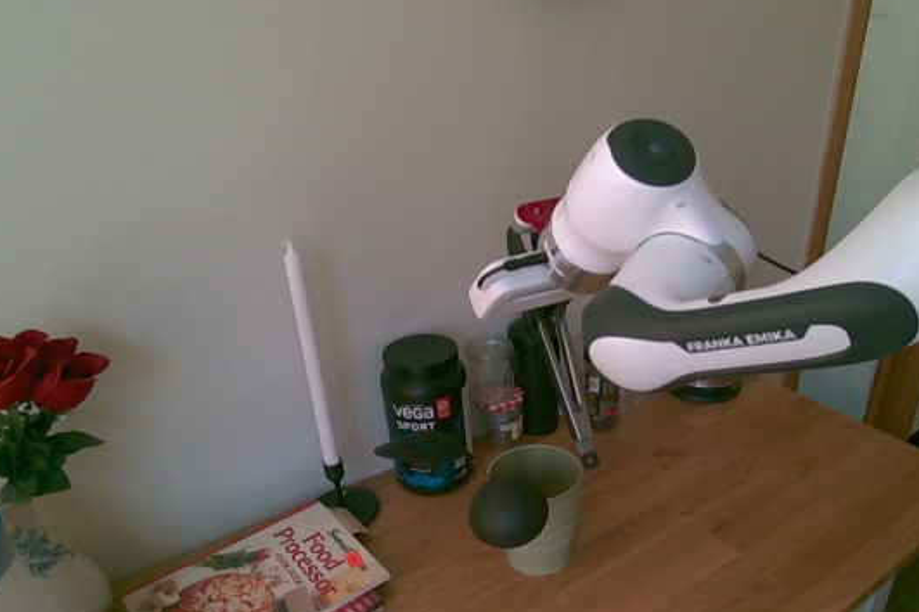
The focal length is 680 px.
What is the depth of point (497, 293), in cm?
66.3
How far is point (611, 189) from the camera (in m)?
0.528
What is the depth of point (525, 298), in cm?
69.9
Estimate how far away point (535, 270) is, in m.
0.669
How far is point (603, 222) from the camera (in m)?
0.555
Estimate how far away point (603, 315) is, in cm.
54.4
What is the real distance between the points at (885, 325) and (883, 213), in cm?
7.2
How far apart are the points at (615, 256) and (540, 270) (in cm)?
10.1
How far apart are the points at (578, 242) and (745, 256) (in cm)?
14.1
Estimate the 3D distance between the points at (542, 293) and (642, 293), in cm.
18.7
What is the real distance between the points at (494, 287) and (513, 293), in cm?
1.9
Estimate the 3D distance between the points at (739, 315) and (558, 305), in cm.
33.8
